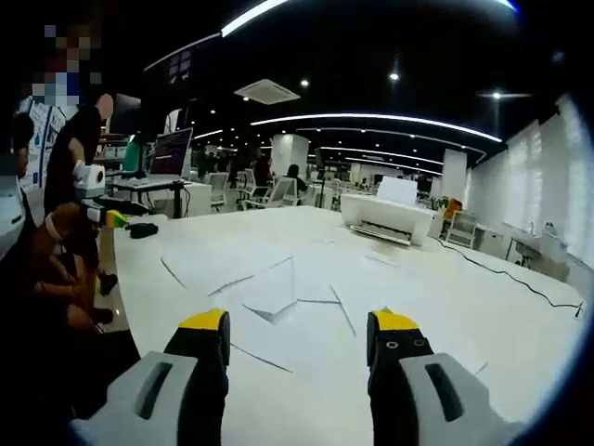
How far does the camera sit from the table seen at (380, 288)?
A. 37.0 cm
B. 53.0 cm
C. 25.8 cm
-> A. 37.0 cm
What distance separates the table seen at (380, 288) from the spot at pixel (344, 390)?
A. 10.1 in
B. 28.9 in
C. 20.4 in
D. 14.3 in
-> A. 10.1 in
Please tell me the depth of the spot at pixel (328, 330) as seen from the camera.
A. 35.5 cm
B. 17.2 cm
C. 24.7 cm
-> C. 24.7 cm
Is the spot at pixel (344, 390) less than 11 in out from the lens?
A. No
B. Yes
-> B. Yes
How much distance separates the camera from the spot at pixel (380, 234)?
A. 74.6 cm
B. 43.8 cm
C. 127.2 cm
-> A. 74.6 cm
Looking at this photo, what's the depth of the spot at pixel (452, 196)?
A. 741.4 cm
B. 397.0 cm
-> B. 397.0 cm
